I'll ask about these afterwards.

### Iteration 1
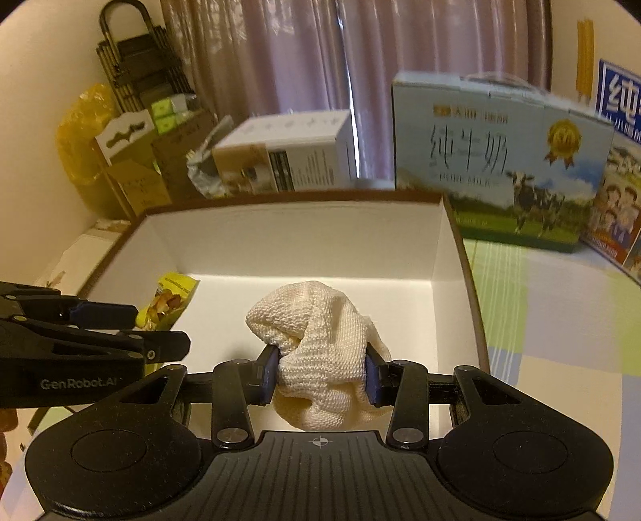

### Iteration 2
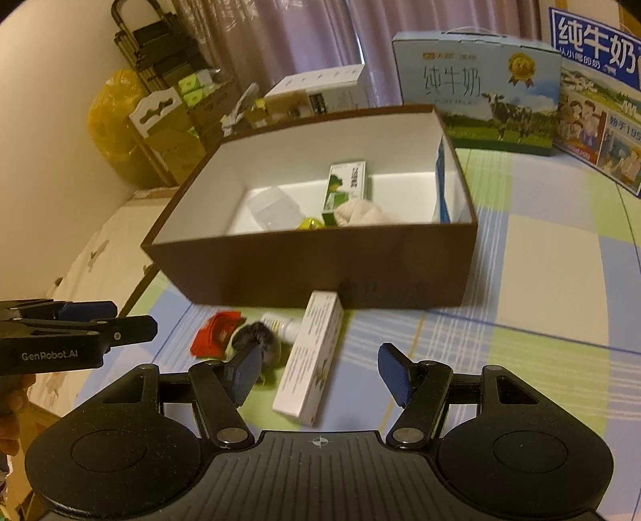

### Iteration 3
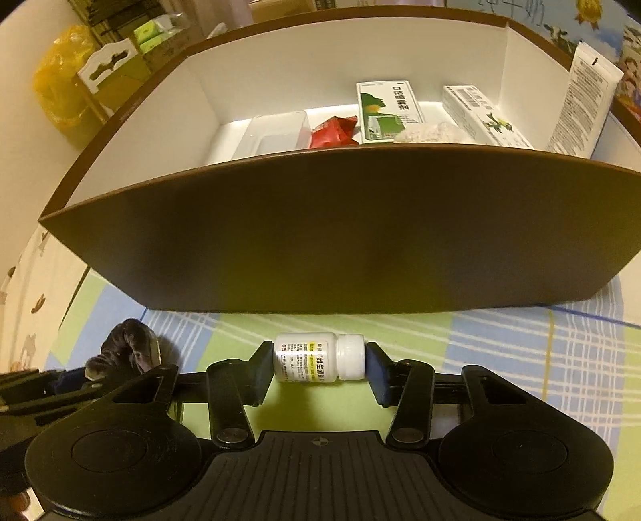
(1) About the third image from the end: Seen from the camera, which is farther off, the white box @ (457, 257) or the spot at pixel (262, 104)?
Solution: The spot at pixel (262, 104) sits farther back.
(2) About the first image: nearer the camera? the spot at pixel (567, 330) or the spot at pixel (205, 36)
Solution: The spot at pixel (567, 330) is closest.
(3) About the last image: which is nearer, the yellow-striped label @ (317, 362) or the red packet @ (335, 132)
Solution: Going with the yellow-striped label.
